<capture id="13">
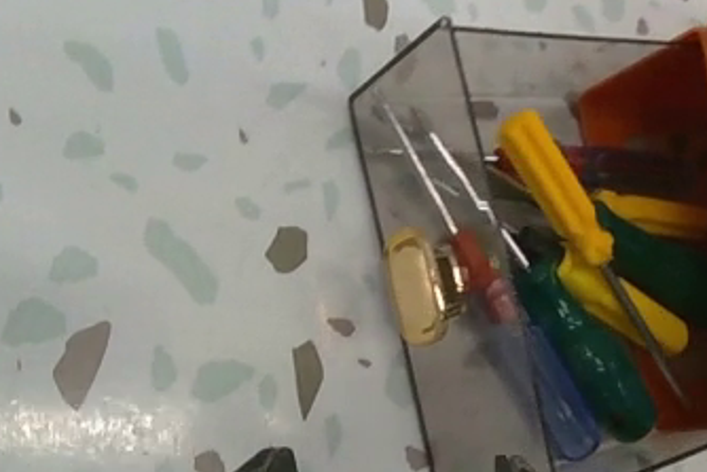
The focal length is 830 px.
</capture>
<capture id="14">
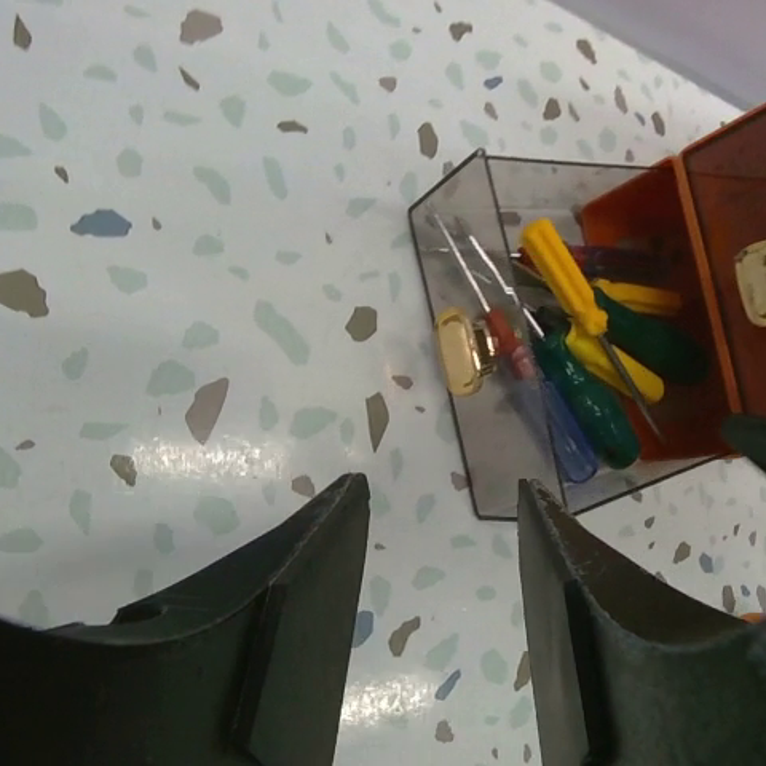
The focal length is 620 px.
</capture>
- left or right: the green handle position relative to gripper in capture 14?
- right
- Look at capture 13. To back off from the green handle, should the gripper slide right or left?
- left
